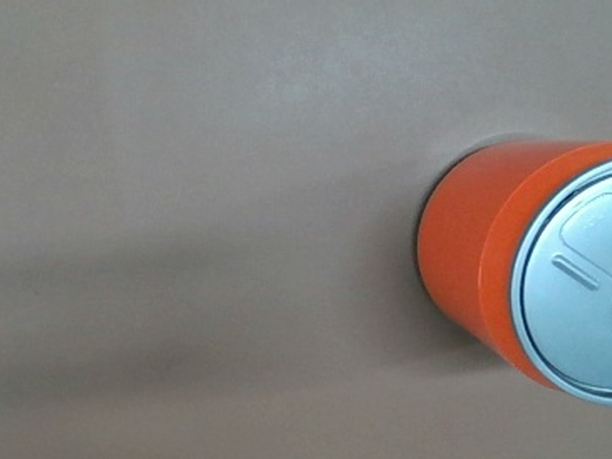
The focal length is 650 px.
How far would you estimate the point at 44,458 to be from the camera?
2.017 ft

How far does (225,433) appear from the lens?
0.63m

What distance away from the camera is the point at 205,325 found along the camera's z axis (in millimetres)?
612

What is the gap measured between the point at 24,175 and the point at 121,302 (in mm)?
146

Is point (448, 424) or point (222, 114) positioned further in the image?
point (448, 424)

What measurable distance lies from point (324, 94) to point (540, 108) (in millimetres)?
194

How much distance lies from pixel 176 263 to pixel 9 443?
0.832 ft

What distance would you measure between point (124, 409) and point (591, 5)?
562 millimetres

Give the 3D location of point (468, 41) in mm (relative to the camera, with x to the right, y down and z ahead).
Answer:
(140, -163, 598)

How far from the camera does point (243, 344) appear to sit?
61.7 cm

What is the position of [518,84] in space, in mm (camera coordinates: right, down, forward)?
(186, -126, 607)

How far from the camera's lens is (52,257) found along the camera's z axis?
59.0cm

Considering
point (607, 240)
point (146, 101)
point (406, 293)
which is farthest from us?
point (406, 293)

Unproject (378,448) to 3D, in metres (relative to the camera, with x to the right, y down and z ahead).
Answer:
(0.072, 0.221, 0.644)

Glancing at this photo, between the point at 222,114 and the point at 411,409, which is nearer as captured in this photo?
the point at 222,114

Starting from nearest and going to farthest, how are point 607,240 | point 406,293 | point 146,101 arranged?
point 607,240 < point 146,101 < point 406,293

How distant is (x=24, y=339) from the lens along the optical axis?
59.7cm

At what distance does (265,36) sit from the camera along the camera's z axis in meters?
0.58

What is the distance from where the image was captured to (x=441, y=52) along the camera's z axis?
1.961ft

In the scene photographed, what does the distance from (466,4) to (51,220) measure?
0.42 m

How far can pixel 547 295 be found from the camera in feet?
1.38

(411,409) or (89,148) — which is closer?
(89,148)

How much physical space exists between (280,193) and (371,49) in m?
0.15
